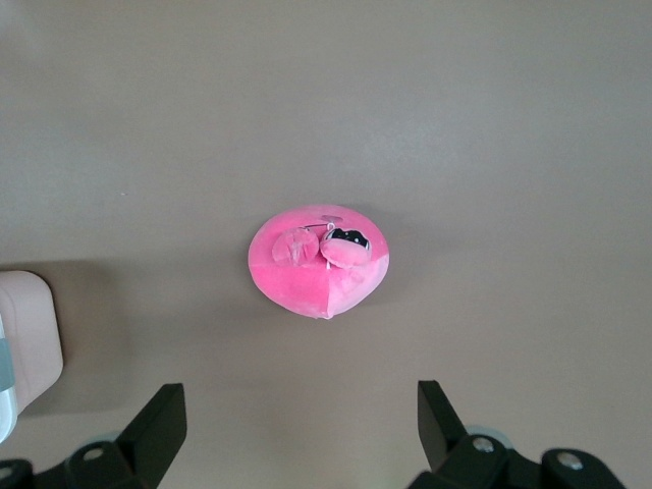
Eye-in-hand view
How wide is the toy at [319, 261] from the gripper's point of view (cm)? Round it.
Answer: 16
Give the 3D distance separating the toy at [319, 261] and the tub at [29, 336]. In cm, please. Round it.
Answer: 43
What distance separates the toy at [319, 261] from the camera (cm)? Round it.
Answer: 45
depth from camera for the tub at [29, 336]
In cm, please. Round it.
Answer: 54
